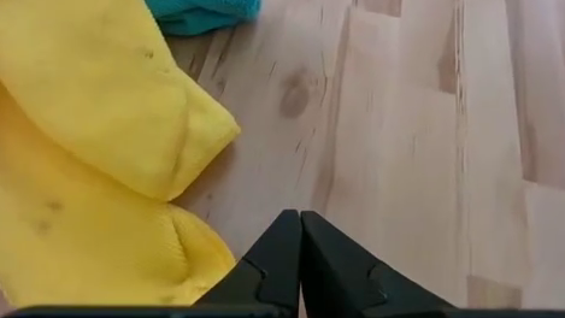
what is distance of pixel 523,37 to the camera
In inches, please. Digits only. 12.6
I wonder if pixel 410,39 is further away from the camera than pixel 275,194. yes
Roughly how far is pixel 275,194 from pixel 381,63 in the actual scene (inches)? Digits only. 5.2
